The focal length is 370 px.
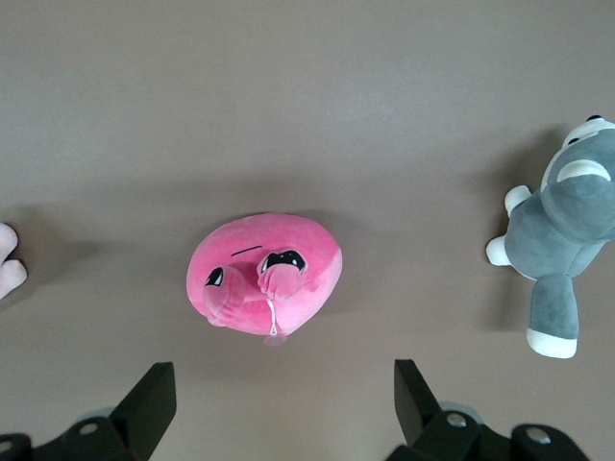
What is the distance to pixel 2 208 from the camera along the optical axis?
0.521 meters

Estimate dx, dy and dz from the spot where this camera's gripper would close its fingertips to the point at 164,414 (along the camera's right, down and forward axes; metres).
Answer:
(-0.044, 0.010, -0.024)

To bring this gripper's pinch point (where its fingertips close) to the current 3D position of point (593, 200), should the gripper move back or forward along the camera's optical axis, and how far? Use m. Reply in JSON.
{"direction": "forward", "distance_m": 0.191}

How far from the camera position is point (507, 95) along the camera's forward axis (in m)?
0.470

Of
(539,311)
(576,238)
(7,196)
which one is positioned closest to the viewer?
(576,238)

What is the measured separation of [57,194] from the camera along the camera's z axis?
0.514 meters

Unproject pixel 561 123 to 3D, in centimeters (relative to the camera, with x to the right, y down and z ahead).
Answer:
(32.6, -14.1, 47.6)

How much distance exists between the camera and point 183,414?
0.594m

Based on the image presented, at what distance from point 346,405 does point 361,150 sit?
0.393 m

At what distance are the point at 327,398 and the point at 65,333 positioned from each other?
41.5 cm

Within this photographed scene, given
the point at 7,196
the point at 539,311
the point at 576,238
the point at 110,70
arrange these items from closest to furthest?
1. the point at 576,238
2. the point at 539,311
3. the point at 110,70
4. the point at 7,196

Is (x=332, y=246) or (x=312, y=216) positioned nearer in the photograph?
(x=332, y=246)

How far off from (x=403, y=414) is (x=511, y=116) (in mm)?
464

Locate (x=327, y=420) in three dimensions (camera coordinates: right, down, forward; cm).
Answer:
(2.8, 30.1, 59.1)

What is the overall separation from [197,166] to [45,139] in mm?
208

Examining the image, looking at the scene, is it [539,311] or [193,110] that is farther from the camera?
[193,110]

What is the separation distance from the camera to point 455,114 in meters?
0.478

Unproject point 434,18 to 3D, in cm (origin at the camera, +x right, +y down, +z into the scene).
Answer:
(15.3, -26.2, 45.2)

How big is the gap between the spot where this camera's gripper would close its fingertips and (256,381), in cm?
45.4

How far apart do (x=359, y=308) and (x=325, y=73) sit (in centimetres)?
32.7

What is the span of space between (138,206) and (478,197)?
1.529ft

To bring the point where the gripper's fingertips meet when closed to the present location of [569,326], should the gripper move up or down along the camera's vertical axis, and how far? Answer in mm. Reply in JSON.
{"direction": "down", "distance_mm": 47}

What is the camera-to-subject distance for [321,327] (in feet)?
1.816

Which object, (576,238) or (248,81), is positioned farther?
(248,81)

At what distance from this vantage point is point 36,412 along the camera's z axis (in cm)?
60.0

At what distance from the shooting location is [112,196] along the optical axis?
1.684 feet

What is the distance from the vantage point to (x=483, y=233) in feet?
1.684
